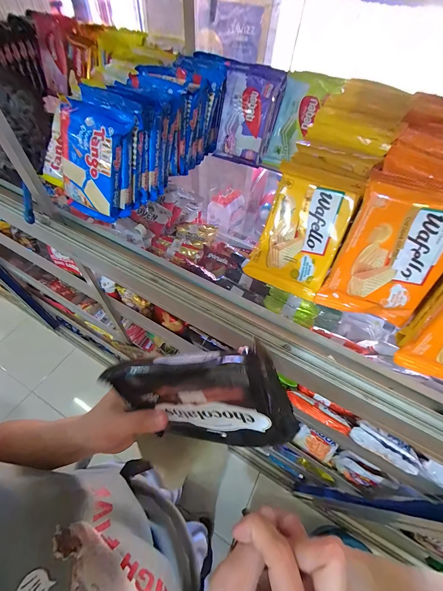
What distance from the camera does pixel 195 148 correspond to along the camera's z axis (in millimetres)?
451

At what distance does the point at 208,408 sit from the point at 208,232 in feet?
1.69

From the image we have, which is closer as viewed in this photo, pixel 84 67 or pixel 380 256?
pixel 380 256

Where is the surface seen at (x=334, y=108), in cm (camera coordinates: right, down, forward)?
(15.0, -24.9, 33.2)

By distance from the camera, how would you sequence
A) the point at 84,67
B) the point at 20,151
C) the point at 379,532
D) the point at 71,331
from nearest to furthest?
the point at 20,151 < the point at 84,67 < the point at 379,532 < the point at 71,331

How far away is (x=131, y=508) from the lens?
11.54 inches

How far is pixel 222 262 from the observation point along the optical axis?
0.58 m

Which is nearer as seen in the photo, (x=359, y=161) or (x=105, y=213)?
(x=359, y=161)

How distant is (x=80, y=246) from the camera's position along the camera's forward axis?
34.7 centimetres

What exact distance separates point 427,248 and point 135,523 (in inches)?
16.45

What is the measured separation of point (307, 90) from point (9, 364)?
7.421 ft

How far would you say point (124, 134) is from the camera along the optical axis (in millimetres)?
321

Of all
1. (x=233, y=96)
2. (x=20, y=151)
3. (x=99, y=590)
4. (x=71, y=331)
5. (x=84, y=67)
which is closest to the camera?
(x=99, y=590)

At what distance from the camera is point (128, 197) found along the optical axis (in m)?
0.37

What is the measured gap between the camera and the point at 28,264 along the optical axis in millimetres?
1252

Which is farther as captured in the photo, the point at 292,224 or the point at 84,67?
the point at 84,67

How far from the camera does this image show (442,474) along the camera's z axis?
13.66 inches

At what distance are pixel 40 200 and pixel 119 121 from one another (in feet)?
0.54

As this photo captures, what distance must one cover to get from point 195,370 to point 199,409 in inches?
1.79

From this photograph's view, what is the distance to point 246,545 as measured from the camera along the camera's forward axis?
152 mm

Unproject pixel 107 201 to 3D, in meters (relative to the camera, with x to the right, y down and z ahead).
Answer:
(-0.161, -0.132, 0.352)

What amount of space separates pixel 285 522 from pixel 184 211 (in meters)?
0.62

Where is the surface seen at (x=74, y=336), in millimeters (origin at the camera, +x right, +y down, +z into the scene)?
(-836, 235, 1423)
